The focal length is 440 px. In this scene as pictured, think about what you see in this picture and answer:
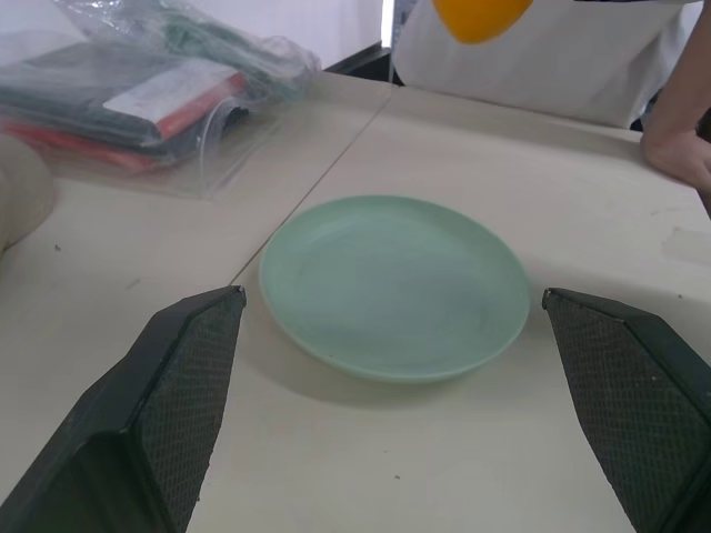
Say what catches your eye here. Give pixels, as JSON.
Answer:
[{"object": "clear plastic bag", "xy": [146, 90]}]

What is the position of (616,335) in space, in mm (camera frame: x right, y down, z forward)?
(46, 12, 77)

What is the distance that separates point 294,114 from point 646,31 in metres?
0.470

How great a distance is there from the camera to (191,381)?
7.1 cm

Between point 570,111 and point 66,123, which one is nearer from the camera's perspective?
point 66,123

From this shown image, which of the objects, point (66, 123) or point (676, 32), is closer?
point (66, 123)

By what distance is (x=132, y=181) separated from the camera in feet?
1.391

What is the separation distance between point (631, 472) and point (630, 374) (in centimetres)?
1.6

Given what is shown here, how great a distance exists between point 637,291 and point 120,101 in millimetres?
483

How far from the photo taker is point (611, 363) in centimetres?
7.8

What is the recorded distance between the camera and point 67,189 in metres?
0.406

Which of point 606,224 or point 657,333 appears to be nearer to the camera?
point 657,333

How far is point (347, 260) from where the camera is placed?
0.348m

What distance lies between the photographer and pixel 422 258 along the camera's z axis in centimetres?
35.7

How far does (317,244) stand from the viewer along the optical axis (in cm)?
35.7

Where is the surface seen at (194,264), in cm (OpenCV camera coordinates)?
(-12.6, -0.3, 34.0)

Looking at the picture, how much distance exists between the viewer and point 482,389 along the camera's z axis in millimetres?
270

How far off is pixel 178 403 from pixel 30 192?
1.267 feet
